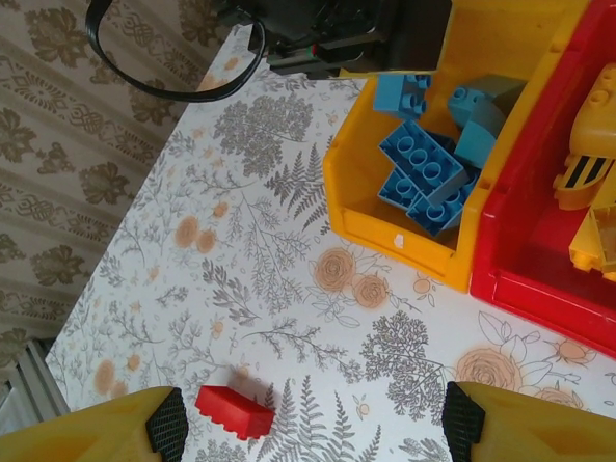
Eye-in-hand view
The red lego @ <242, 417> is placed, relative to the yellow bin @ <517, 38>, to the left in this shot.
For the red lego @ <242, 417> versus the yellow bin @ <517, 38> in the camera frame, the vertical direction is down.
